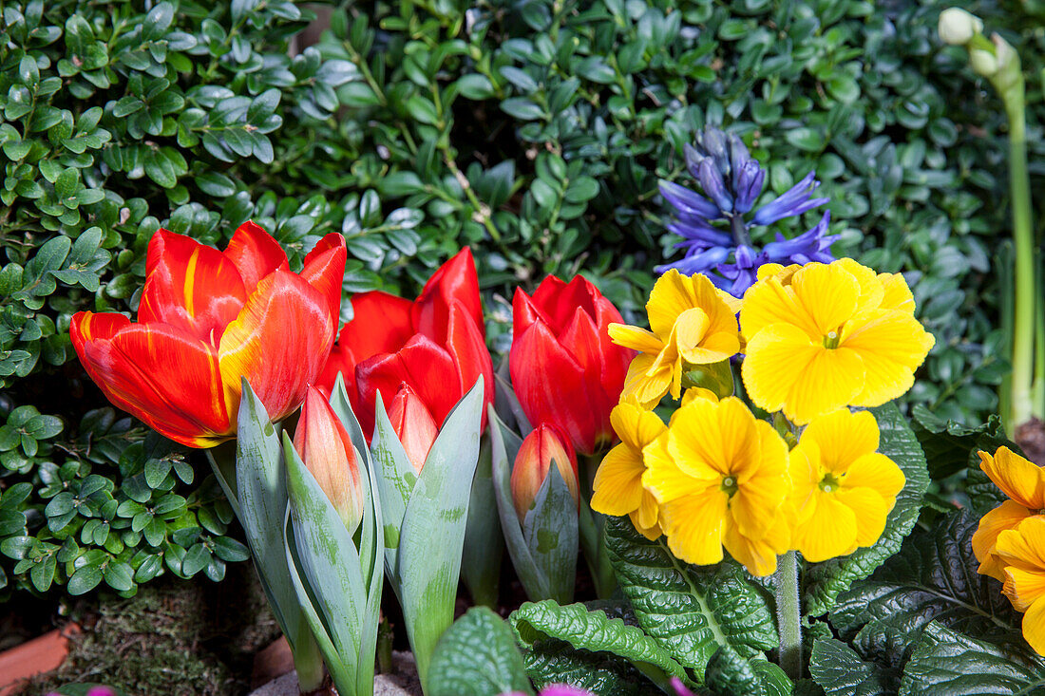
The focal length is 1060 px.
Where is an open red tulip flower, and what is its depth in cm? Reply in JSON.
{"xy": [216, 333], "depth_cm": 27.7}
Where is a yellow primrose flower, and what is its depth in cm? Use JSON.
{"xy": [829, 339], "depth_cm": 25.2}
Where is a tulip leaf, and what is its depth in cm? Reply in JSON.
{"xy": [438, 529], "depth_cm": 29.2}
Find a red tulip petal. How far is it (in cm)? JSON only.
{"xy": [157, 375], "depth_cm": 26.4}
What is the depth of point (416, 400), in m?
0.295
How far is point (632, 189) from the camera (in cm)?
42.9
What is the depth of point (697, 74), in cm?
42.6
